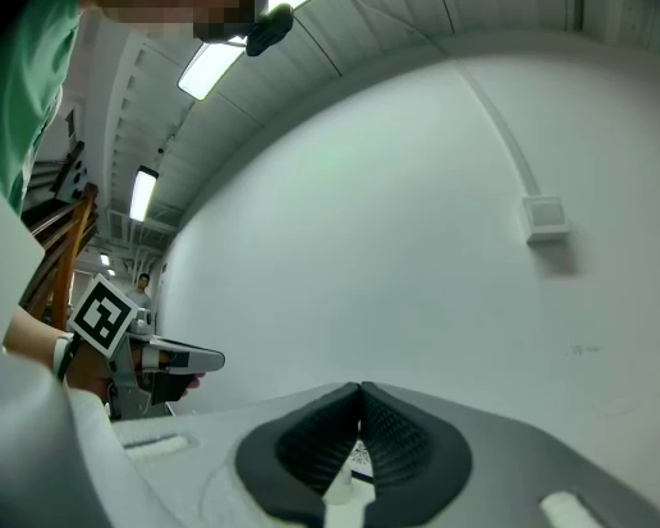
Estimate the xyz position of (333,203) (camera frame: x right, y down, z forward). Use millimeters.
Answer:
(8, -198, 631)

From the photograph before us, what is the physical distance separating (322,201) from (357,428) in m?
0.658

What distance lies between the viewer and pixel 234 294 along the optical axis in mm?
864

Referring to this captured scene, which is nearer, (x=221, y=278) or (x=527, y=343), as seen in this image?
(x=527, y=343)

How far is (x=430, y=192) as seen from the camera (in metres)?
0.440

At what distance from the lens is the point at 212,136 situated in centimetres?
144.9

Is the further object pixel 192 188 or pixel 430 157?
pixel 192 188

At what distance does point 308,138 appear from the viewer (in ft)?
2.869

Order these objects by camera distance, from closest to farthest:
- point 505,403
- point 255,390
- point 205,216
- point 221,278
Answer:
point 505,403 → point 255,390 → point 221,278 → point 205,216

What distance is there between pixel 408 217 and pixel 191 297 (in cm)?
150.5

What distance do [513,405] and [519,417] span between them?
0.030 meters

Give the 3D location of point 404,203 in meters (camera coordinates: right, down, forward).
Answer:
(0.191, -0.161, 0.475)

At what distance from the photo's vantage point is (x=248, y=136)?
148.9 cm

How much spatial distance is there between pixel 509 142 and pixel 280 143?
108.9 centimetres

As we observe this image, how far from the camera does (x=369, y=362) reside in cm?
41.1

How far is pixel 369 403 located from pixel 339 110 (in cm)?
109.3

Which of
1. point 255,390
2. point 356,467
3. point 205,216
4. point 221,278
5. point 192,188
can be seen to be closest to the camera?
point 356,467

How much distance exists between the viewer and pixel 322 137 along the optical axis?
807mm

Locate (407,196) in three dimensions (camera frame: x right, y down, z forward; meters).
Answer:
(0.199, -0.184, 0.477)

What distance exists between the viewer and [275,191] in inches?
35.02

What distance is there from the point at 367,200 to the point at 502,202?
1.156 feet

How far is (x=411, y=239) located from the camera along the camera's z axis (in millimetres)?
436

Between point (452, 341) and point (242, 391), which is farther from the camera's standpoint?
point (242, 391)
